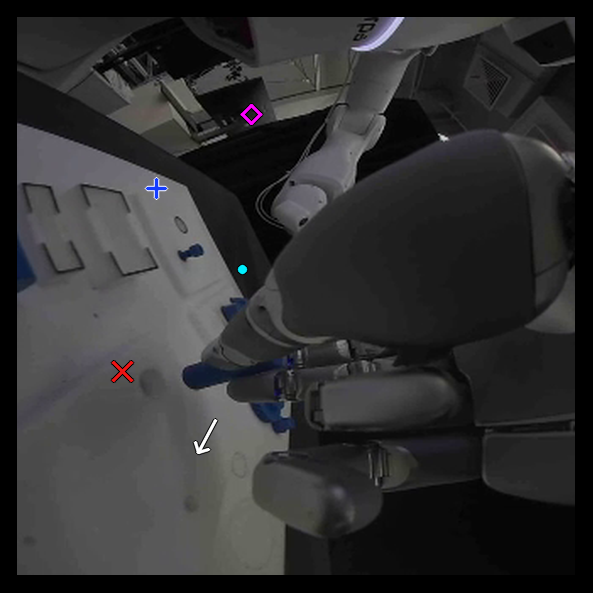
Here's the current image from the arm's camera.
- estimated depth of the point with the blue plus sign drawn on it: 247 millimeters
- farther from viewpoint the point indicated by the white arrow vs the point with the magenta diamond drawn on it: the point with the magenta diamond drawn on it
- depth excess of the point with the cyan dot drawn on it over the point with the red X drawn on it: 331 millimeters
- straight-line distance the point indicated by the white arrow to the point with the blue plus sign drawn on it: 277 millimeters
